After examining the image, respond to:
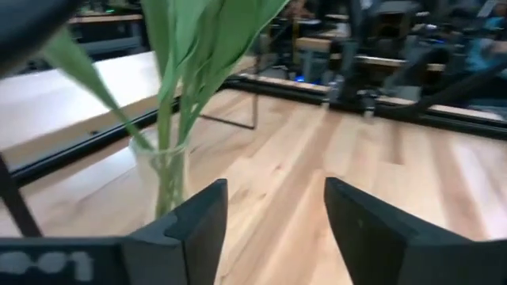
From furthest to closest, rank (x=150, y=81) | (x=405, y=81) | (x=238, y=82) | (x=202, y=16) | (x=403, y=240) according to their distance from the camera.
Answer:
(x=238, y=82) > (x=405, y=81) > (x=150, y=81) > (x=202, y=16) > (x=403, y=240)

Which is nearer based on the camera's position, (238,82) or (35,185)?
(35,185)

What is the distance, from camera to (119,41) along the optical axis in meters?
3.128

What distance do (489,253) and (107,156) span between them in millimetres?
492

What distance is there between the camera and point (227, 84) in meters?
0.799

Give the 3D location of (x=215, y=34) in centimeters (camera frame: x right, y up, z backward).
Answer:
(-2.4, 6.7, -15.4)

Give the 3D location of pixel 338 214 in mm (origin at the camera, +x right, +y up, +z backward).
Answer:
(30, -25, -92)

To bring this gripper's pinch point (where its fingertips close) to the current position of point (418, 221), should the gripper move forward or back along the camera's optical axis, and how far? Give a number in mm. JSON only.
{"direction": "back", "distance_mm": 42}

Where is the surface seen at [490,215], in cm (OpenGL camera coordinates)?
(31.6, -9.6, -34.2)

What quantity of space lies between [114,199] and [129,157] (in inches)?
4.17

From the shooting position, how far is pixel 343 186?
3.71 inches

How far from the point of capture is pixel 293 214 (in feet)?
1.093

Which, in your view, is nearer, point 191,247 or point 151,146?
point 191,247

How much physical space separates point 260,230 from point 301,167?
15.5cm

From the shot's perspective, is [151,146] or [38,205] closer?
[151,146]

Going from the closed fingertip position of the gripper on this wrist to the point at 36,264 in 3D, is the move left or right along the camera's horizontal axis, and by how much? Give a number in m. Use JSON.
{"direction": "left", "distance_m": 0.040}

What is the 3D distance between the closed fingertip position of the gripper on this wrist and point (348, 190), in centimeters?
3.0

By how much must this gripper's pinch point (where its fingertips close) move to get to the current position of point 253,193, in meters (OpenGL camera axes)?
(-0.013, -0.051, -0.258)

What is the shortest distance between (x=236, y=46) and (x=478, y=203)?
1.354 feet

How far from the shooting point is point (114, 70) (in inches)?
14.47

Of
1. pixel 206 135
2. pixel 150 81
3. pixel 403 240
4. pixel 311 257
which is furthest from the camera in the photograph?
pixel 206 135

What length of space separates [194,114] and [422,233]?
0.529 feet

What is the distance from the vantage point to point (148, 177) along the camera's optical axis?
0.209 meters

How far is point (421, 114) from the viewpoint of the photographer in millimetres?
605

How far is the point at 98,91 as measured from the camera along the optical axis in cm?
17.3

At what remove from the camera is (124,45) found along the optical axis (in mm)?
3184

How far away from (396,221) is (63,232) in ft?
1.159
